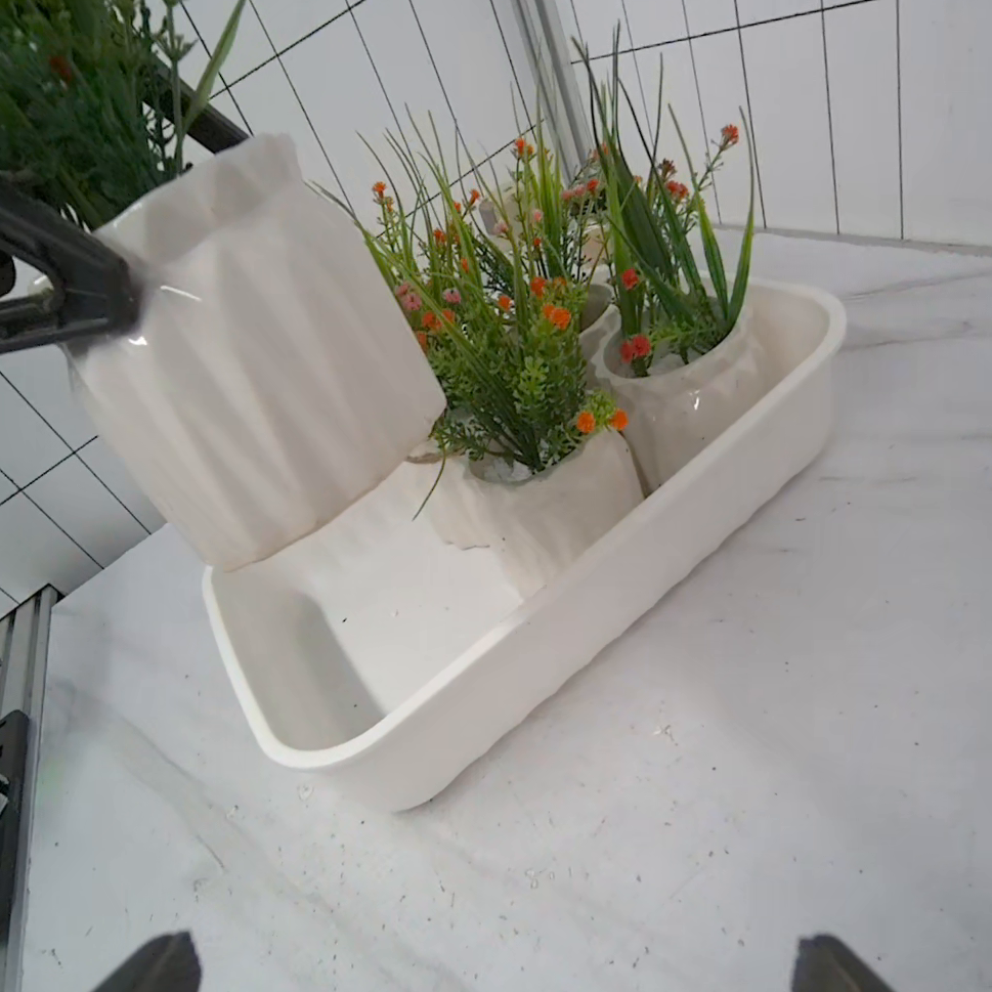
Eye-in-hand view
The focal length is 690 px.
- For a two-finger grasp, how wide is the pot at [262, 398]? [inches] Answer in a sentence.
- A gripper closing on the pot at [262, 398] needs an opening of about 3.2 inches.
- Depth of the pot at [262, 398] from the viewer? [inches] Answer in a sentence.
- Looking through the camera, the pot at [262, 398] is about 6.8 inches away.
